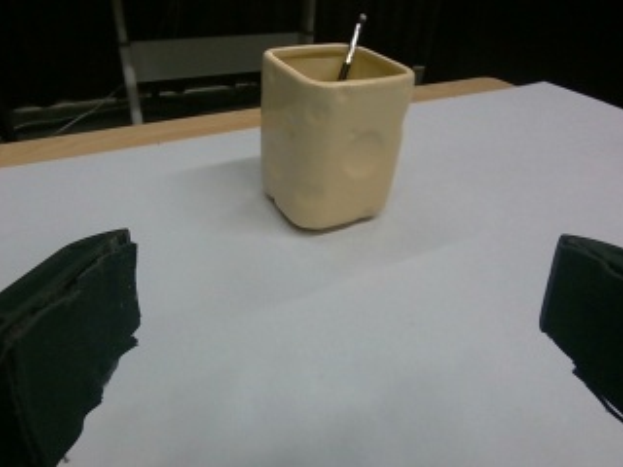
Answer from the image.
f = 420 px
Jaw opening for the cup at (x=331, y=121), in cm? 10.0 cm
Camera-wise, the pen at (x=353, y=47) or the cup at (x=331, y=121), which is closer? the cup
